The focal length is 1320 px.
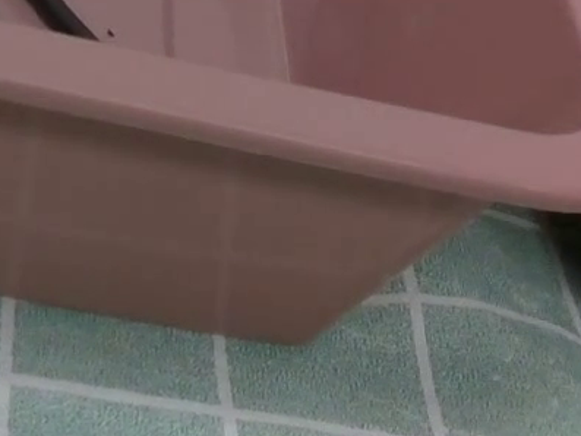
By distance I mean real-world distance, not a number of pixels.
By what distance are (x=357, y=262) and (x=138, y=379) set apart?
0.05 metres

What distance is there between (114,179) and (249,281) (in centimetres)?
4.6

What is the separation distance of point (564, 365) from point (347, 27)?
0.10 metres

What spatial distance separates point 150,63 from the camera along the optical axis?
0.21 metres

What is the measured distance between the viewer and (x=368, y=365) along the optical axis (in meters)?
0.30

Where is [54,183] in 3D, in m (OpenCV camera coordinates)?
(-0.041, -0.006, 0.231)

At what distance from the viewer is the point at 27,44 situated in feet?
0.65

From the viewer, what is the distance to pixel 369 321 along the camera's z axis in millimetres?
312

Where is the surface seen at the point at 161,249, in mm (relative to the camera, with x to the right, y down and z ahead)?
(-25, 6, 254)

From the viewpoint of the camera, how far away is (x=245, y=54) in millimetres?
369

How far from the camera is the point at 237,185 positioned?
0.23 meters

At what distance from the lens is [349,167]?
0.21 metres

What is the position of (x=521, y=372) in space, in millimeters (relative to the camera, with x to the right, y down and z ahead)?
(52, 36, 319)

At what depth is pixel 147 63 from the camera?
20.5cm

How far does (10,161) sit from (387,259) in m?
0.08

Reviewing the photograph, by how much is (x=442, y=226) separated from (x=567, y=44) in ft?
0.14

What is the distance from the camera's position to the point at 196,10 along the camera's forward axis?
0.37 metres
